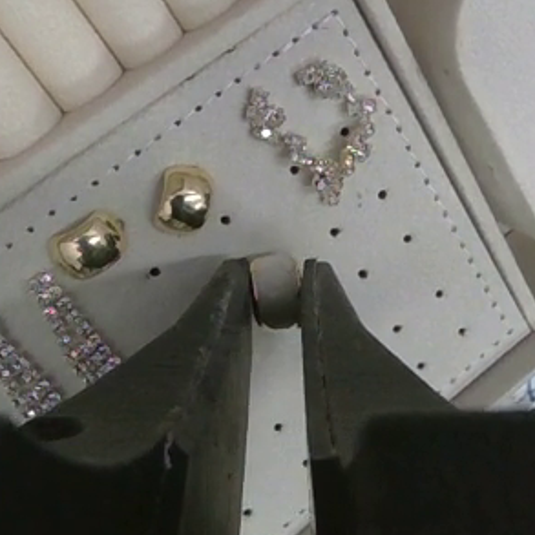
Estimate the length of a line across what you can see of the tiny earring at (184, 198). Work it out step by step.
Physical size ≈ 1.2 cm
Opposite edges: (178, 232), (191, 167)
Apparent size = √((191 - 178)² + (232 - 167)²) = 66 px
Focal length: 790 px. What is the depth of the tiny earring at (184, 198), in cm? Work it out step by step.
Depth = focal length × physical size / apparent size = 790 × 1.2 / 66 = 14.4 cm
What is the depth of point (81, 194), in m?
0.136
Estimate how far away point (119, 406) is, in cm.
7.9
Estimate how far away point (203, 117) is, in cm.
14.1
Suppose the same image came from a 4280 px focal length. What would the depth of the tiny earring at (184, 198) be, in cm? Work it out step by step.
Depth = focal length × physical size / apparent size = 4280 × 1.2 / 66 = 77.8 cm
